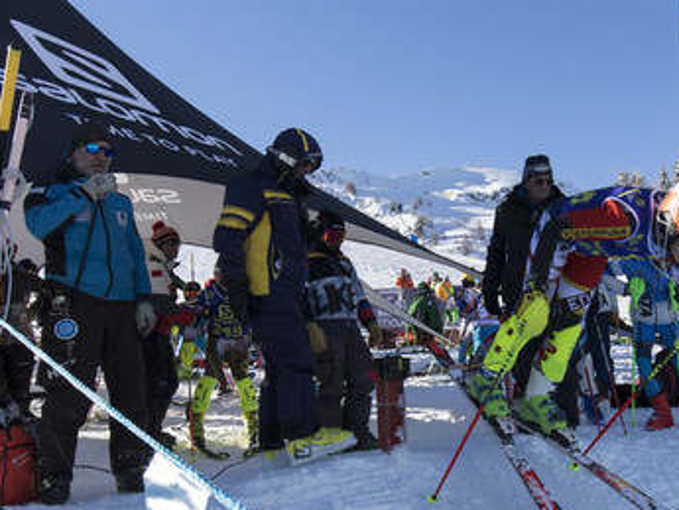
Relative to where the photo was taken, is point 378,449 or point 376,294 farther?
point 376,294

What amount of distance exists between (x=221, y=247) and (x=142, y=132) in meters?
3.29

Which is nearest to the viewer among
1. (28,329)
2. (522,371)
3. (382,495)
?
(382,495)

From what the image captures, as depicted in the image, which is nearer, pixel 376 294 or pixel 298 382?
pixel 298 382

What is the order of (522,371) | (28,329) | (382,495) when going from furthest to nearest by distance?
(28,329), (522,371), (382,495)

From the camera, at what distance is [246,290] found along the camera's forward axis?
501 centimetres

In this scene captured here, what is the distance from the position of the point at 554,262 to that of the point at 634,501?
1652mm

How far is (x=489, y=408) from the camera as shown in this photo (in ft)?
16.6

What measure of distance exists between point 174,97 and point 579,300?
6.00 metres

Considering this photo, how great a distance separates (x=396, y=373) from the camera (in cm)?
601

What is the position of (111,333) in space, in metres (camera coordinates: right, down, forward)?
(-1.31, 0.48, 4.90)

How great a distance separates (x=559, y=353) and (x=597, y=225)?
99cm

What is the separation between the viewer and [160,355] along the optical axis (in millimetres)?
6396

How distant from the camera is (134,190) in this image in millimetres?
11220

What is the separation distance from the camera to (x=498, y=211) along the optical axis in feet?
19.0

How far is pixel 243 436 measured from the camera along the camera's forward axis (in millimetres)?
7773

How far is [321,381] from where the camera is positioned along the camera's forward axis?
5.84 meters

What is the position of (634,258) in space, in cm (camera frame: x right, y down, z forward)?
(224, 3, 522)

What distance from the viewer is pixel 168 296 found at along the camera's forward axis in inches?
296

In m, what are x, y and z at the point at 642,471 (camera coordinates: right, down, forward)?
(2.38, 1.71, 5.38)

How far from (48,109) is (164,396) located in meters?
2.57

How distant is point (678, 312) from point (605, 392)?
4.93ft

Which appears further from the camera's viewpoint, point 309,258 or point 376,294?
point 376,294
